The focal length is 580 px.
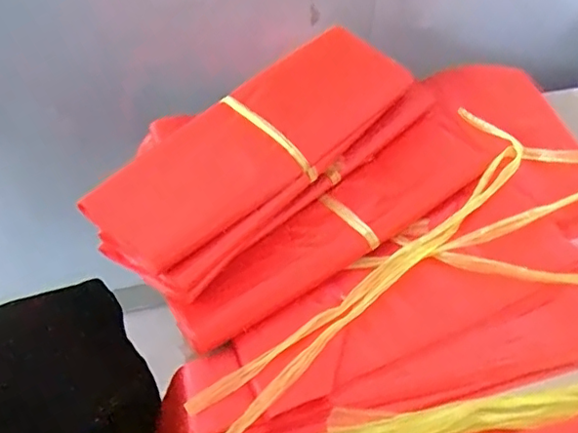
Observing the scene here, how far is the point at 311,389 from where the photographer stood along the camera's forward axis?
47.0cm

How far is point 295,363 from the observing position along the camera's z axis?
479 millimetres

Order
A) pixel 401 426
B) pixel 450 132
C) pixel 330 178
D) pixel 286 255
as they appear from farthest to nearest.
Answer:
pixel 450 132 → pixel 330 178 → pixel 286 255 → pixel 401 426

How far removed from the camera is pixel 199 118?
558 millimetres

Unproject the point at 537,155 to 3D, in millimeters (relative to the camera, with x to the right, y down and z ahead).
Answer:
(270, -66, 632)

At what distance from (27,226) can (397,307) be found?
80.8 centimetres

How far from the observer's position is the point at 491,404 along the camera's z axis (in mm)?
482

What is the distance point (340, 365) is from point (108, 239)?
23.0 cm

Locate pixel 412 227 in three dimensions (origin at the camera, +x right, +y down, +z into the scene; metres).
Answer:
(0.123, 0.011, 0.580)

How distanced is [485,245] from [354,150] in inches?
6.41

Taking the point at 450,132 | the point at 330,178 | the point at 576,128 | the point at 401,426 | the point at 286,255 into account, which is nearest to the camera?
the point at 401,426

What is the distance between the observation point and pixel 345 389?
47.9cm

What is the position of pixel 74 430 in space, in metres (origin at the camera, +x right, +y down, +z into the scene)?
(-0.187, 0.187, 0.505)

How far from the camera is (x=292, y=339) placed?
492mm

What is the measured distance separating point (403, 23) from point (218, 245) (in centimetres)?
41.0

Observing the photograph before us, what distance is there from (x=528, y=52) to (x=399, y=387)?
57.9cm

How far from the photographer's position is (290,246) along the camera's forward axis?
53.5 cm

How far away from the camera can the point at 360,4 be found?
674 mm

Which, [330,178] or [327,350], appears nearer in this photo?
[327,350]

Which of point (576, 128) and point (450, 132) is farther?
point (576, 128)

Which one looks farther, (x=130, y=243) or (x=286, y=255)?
(x=286, y=255)

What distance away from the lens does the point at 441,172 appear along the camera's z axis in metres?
0.616

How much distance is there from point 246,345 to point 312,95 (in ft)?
0.854
